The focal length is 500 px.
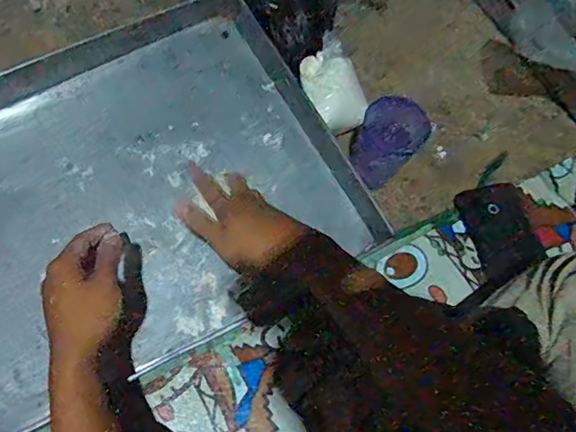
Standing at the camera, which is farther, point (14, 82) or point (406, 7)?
point (406, 7)

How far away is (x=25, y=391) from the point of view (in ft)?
1.665

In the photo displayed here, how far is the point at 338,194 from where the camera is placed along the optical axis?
653 millimetres

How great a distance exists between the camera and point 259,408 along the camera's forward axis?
0.536 metres

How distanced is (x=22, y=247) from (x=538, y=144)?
0.711m

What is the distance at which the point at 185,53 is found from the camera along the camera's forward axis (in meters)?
0.705

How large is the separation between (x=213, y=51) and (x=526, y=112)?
1.467ft

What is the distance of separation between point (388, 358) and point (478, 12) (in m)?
0.521

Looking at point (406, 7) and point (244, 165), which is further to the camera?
point (406, 7)

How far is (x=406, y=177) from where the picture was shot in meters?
0.668

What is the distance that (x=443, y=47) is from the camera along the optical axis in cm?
77.5

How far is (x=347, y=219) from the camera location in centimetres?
64.7

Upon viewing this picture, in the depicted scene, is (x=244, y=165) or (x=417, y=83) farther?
(x=417, y=83)

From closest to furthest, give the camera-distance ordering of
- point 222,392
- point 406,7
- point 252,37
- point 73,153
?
point 222,392
point 73,153
point 252,37
point 406,7

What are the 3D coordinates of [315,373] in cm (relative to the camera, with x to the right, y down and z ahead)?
(3.0, 17.8, 55.5)

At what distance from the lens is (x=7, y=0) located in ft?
2.329

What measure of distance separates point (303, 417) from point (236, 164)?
0.321 metres

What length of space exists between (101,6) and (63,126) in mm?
223

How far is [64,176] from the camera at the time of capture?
0.613m

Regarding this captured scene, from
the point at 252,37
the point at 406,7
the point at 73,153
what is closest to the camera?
the point at 73,153

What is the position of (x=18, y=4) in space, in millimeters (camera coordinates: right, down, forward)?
(-393, -308, 715)

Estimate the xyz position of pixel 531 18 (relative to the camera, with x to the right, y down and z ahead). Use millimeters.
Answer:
(314, -256, 719)

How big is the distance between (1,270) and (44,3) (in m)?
0.412
